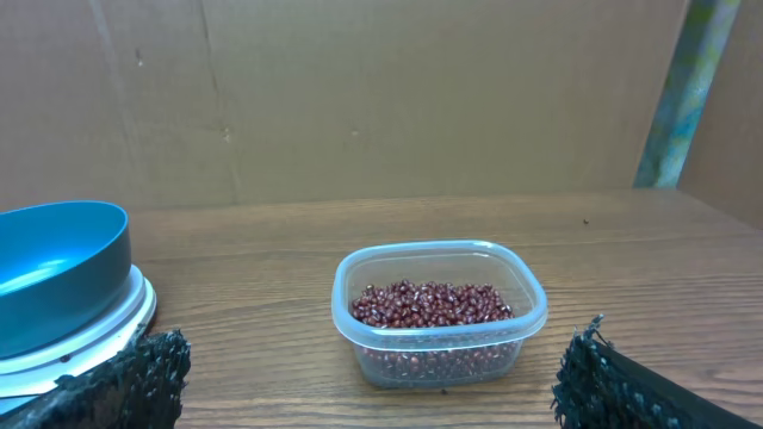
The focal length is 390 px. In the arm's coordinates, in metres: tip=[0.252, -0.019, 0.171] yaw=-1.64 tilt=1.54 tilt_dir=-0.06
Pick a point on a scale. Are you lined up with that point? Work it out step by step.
Scale: pixel (32, 370)
Spot straight below the gripper: below the image
Gap right in the image ≈ -0.267 m
Gap up in the image ≈ 0.137 m
Image right, in the arm's axes = (cos(yaw), sin(yaw)) = (cos(-1.64), sin(-1.64)) = (-0.069, -0.998)
Image up, in the arm's axes = (-sin(yaw), cos(yaw)) = (0.998, -0.069)
Move = gap right * image right + gap up * image up = -0.267 * (-0.069, -0.998) + 0.137 * (0.998, -0.069) = (0.155, 0.257) m
Target = tip + move = (0.252, -0.019) + (0.155, 0.257) = (0.407, 0.238) m
Length of the move = sqrt(0.155^2 + 0.257^2) = 0.300 m
Lined up (within 0.02 m)? 0.300 >= 0.02, so no
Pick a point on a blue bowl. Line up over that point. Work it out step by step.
Blue bowl: pixel (64, 238)
Spot straight below the gripper: below the image
Gap right in the image ≈ -0.319 m
Gap up in the image ≈ 0.260 m
Image right, in the arm's axes = (cos(yaw), sin(yaw)) = (cos(-1.64), sin(-1.64)) = (-0.069, -0.998)
Image up, in the arm's axes = (-sin(yaw), cos(yaw)) = (0.998, -0.069)
Move = gap right * image right + gap up * image up = -0.319 * (-0.069, -0.998) + 0.260 * (0.998, -0.069) = (0.281, 0.300) m
Target = tip + move = (0.252, -0.019) + (0.281, 0.300) = (0.533, 0.281) m
Length of the move = sqrt(0.281^2 + 0.300^2) = 0.411 m
Lined up to begin with (within 0.02 m)? 0.411 >= 0.02, so no
